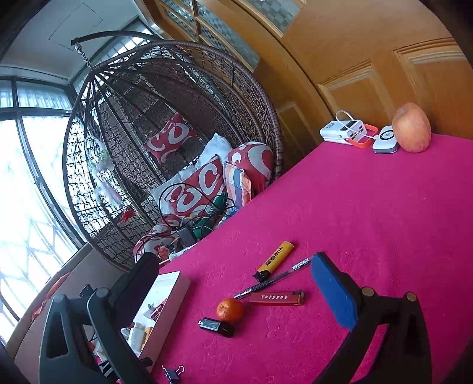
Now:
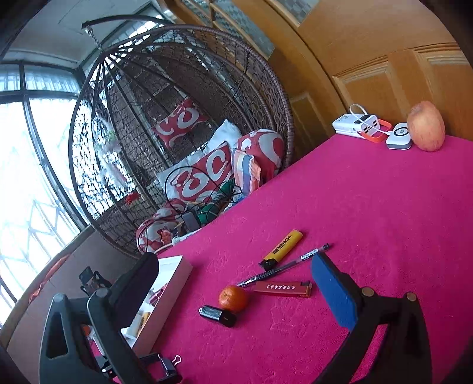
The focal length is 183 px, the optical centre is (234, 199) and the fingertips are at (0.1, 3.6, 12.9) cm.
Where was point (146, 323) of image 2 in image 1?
[149, 337]
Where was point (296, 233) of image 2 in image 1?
[287, 244]
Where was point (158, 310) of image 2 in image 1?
[159, 325]
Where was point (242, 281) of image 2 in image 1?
[238, 293]
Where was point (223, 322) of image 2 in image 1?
[222, 333]
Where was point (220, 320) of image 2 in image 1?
[219, 331]
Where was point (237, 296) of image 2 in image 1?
[233, 308]
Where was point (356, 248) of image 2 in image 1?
[345, 254]
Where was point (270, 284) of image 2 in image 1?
[264, 295]
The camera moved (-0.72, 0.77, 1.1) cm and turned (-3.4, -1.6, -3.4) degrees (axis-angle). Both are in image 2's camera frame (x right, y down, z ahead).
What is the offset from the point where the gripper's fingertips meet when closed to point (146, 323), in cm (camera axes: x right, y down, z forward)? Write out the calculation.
In image 1: (149, 337)
Lens distortion: too large to triangulate
Estimated depth ≈ 24.2 cm
Right of the camera ≈ -15.8 cm
Down from the camera ≈ 22.1 cm
From the fingertips = (right, down, depth) - fingertips = (-15.8, 22.1, 24.2) - (0.1, 3.6, 12.9) = (-15.9, 18.5, 11.3) cm
If I closed now, would that point be between the fingertips? no
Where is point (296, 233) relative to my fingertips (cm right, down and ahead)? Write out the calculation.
In image 1: (287, 244)
Lens distortion: small
With the camera's turn undone = (287, 244) rotated by (3.4, 1.6, 3.4) degrees = (289, 236)
Shift in x = 289 - 296 = -7 px, too small to triangulate
Estimated depth ≈ 26.5 cm
Right of the camera ≈ 9.4 cm
Down from the camera ≈ 5.1 cm
From the fingertips = (right, down, depth) - fingertips = (9.4, 5.1, 26.5) - (0.1, 3.6, 12.9) = (9.3, 1.5, 13.6) cm
If I closed now, would that point be between the fingertips? no
